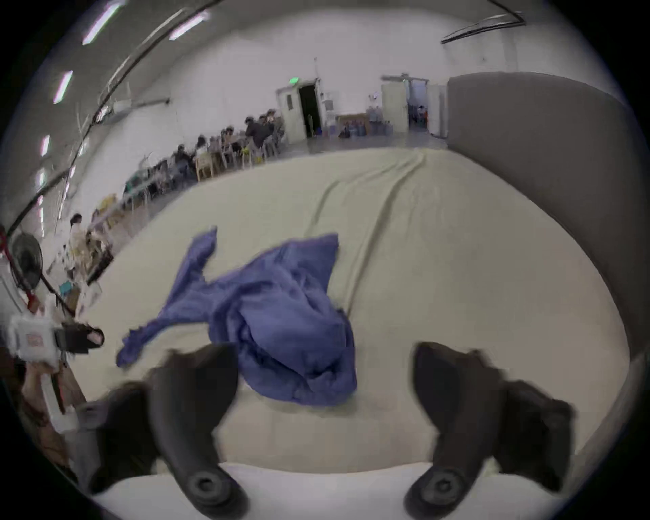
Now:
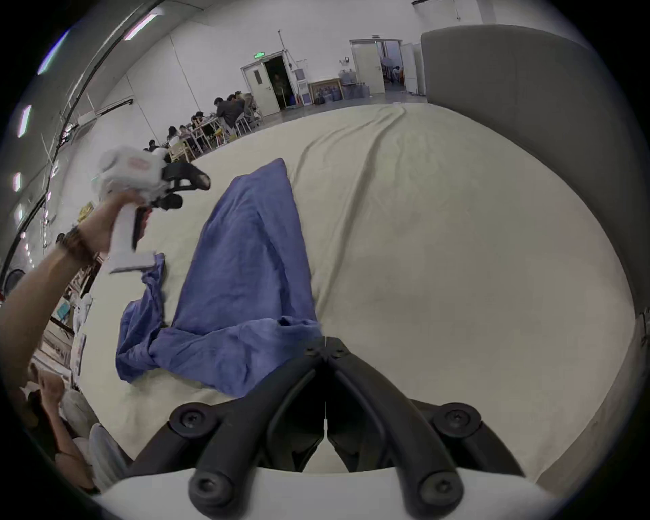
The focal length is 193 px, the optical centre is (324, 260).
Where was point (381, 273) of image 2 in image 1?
[383, 318]
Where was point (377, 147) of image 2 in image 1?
[394, 197]
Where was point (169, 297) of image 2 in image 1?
moved
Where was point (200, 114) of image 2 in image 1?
[230, 129]
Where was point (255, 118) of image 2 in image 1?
[282, 143]
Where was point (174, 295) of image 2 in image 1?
moved
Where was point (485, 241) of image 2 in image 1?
[480, 296]
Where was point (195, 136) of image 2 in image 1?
[223, 150]
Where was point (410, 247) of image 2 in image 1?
[411, 298]
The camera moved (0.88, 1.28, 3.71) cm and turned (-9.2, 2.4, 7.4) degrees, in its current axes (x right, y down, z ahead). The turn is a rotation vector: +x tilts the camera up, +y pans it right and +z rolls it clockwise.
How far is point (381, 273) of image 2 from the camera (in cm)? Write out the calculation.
In image 1: (383, 318)
Lens distortion: small
Corrected for the turn = (383, 318) rotated by (9.2, -2.4, -7.4) degrees = (377, 278)
Parallax in y = 278 - 273 = 5 px, too small to triangulate
Depth ≈ 21.3 cm
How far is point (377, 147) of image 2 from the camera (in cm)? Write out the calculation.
In image 1: (394, 197)
Lens distortion: too large to triangulate
Depth ≈ 42.2 cm
